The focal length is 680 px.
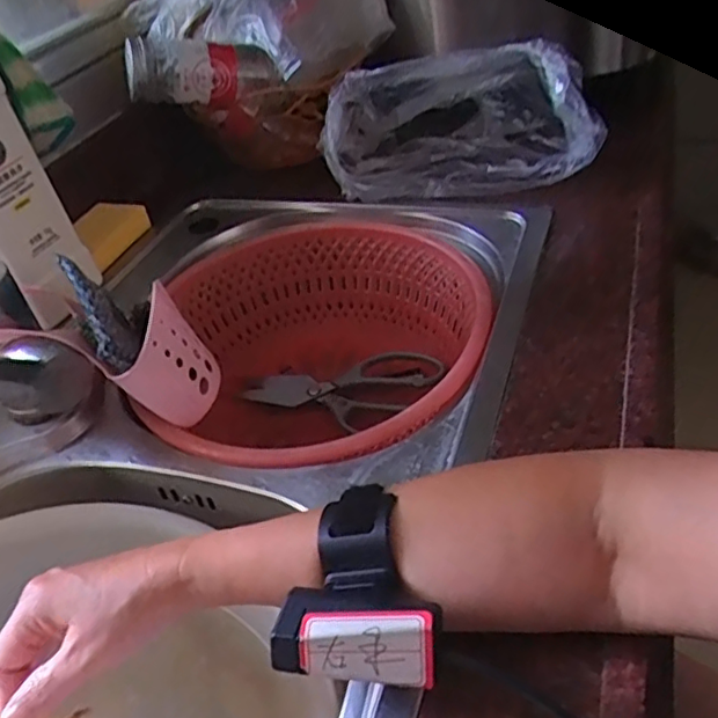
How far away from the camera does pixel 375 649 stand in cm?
28.3

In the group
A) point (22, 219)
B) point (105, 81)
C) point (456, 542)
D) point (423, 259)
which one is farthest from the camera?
point (105, 81)

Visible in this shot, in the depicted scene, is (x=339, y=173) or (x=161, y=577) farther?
(x=339, y=173)

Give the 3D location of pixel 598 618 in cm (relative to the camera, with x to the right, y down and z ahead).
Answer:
(10.8, 11.7, 30.8)

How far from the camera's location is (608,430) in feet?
1.396

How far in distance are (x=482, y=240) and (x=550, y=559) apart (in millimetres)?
384

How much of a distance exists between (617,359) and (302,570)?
0.270m

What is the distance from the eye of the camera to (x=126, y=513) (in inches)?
18.79

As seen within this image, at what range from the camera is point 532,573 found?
30.6 centimetres

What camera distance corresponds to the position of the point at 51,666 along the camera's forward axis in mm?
333

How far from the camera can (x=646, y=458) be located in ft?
1.024

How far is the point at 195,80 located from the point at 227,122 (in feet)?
0.327

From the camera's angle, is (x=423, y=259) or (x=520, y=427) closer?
(x=520, y=427)

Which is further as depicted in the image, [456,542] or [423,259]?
[423,259]

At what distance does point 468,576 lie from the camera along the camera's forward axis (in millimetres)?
310

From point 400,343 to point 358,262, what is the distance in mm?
95

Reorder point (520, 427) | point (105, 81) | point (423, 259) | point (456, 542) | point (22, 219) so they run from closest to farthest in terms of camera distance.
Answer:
point (456, 542) < point (520, 427) < point (22, 219) < point (423, 259) < point (105, 81)

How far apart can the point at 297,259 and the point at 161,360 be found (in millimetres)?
275

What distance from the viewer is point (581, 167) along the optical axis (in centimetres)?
65.0

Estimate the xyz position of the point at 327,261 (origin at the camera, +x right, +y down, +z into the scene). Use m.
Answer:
(-0.033, -0.103, 0.716)

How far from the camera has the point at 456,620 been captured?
0.315 metres

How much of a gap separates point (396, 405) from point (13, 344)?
1.004ft

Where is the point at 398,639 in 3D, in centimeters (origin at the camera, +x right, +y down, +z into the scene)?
(1.7, 11.6, 28.3)
